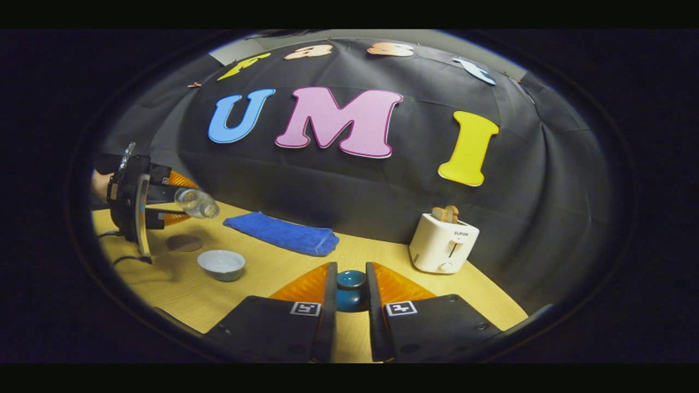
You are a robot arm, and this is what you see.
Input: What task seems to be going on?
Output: Handling tableware with two grippers
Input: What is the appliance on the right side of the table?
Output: It is a white toaster with bread sticking out of the top.
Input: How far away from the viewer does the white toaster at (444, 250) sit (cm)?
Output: 32.4 centimeters
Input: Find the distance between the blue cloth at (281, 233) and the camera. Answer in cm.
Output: 44.8 centimeters
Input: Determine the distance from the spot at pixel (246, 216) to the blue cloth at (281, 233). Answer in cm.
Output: 16.9 centimeters
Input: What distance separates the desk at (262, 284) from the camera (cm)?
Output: 22.5 centimeters
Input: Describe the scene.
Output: Two black grippers with orange fingers work over a light wooden table, with a teal, cup-like object between the fingers of the nearer one. A small pale bowl, a blue cloth and a white toaster holding bread sit on the table. Behind it hangs a black cloth with colorful letters spelling "Fast UMI".
